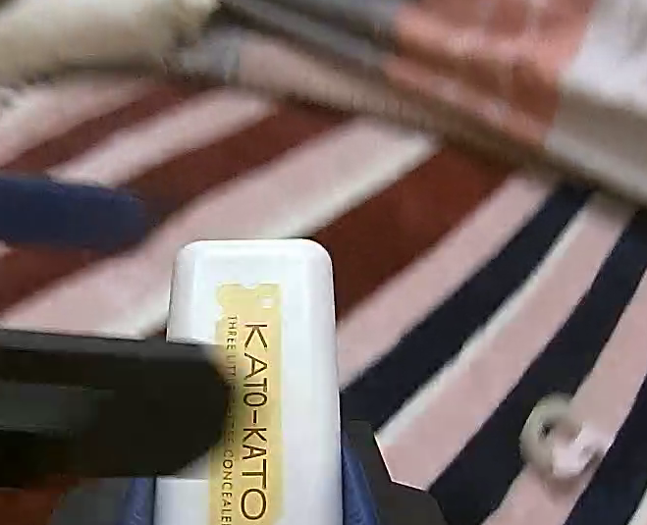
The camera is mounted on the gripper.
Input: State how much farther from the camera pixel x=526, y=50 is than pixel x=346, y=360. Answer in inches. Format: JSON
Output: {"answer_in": 5}
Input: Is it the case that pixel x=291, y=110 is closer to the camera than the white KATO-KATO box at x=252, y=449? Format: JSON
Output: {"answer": false}
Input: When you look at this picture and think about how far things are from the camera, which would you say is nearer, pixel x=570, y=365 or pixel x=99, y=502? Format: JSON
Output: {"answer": "pixel x=99, y=502"}
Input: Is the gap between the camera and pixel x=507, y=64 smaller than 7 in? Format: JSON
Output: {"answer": false}
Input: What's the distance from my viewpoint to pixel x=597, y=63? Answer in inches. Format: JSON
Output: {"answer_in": 17}
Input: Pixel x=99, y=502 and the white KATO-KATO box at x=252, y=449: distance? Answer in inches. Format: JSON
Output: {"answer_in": 1}
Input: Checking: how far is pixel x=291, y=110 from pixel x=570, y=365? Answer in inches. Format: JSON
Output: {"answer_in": 14}
